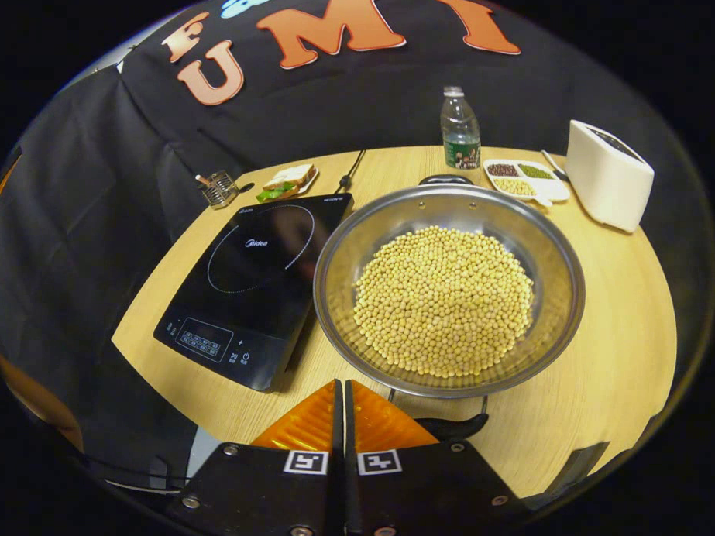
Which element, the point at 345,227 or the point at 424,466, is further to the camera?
the point at 345,227

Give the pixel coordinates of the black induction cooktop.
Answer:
(254, 287)

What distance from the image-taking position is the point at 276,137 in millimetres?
714

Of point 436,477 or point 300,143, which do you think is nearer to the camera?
point 436,477

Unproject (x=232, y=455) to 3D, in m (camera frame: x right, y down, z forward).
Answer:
(-0.038, 0.065, 0.050)

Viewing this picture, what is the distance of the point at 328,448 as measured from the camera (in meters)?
0.070

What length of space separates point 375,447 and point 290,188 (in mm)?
494

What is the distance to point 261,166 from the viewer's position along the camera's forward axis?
788 millimetres

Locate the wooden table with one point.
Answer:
[618,318]

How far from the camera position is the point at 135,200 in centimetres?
66.6

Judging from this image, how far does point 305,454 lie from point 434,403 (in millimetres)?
169

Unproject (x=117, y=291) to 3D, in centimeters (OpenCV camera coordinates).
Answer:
(-108.4, 7.8, 76.6)

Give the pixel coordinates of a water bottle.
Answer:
(460, 131)

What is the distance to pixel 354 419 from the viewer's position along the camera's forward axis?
92 mm

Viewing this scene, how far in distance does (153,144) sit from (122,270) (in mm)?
697

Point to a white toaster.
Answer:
(606, 175)

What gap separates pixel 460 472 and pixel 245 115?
938mm

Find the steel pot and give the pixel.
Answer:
[339,249]

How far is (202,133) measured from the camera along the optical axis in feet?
2.036

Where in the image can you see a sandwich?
(290, 175)

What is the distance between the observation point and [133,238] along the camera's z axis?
30.07 inches

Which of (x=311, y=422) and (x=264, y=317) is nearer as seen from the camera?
(x=311, y=422)

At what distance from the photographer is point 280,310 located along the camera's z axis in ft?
0.858
